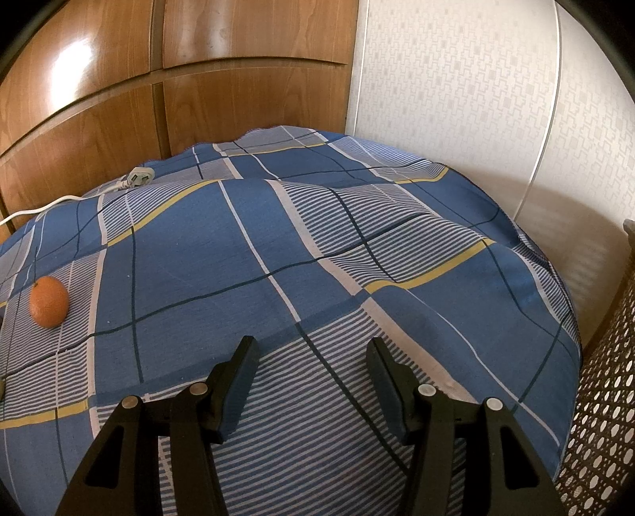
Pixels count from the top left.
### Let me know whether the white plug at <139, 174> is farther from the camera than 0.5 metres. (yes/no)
No

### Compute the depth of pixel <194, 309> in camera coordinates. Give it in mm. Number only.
135

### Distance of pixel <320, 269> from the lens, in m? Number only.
0.163

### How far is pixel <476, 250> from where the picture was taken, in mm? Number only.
165

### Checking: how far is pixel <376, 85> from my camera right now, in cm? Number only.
37.3

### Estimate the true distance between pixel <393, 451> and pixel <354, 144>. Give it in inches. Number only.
16.1

